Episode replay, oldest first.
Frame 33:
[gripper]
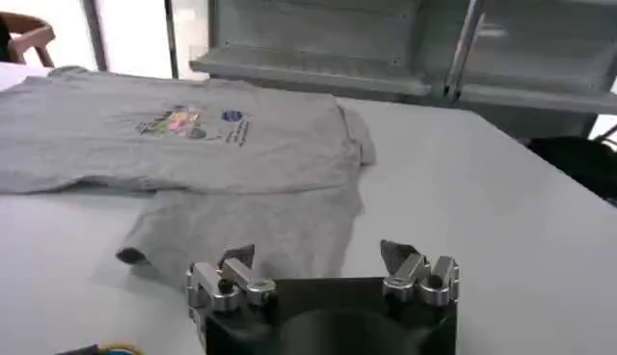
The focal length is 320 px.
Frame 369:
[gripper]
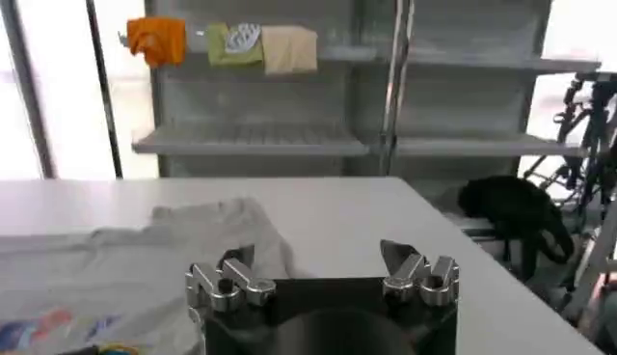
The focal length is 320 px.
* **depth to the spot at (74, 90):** 64.2 inches.
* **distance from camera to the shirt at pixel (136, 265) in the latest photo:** 15.9 inches.
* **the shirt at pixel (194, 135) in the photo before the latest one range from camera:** 17.3 inches.
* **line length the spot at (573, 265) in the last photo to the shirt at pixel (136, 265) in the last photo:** 67.4 inches.
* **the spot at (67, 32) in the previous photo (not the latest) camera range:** 67.7 inches.
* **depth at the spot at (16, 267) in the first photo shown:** 8.7 inches.
